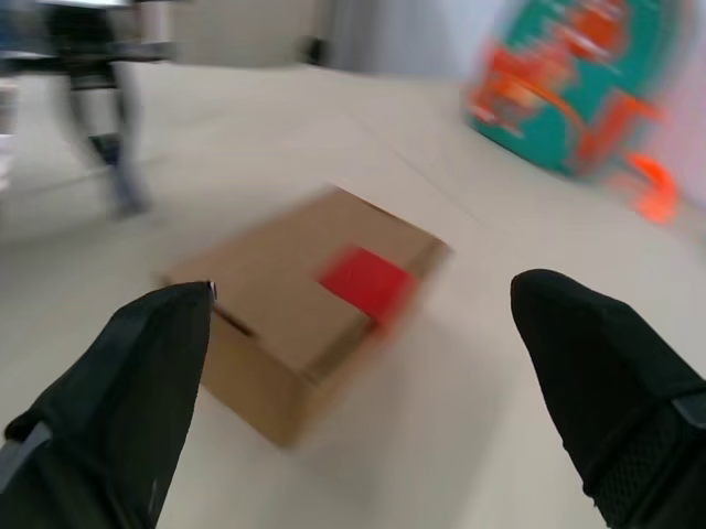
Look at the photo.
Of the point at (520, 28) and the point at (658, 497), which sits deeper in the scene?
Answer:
point at (520, 28)
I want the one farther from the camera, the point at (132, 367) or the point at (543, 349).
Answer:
point at (543, 349)
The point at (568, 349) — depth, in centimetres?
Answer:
7.8
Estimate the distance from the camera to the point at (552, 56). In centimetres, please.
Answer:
56.1
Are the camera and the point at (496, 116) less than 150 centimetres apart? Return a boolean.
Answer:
true
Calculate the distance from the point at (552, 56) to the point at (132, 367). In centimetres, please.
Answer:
64.7
